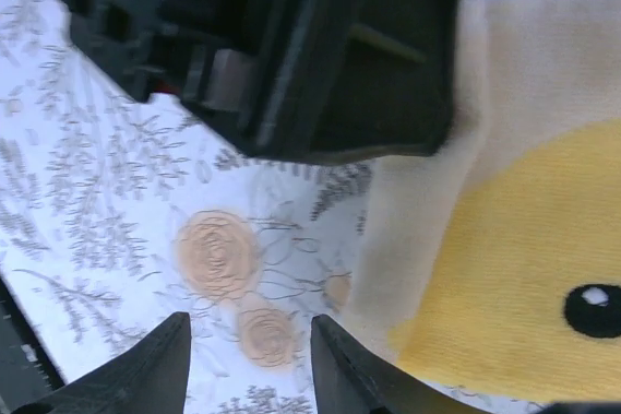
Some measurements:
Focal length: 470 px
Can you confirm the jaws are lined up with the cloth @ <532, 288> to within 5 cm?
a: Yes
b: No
b

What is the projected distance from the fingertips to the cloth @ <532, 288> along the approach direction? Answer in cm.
0.9 cm.

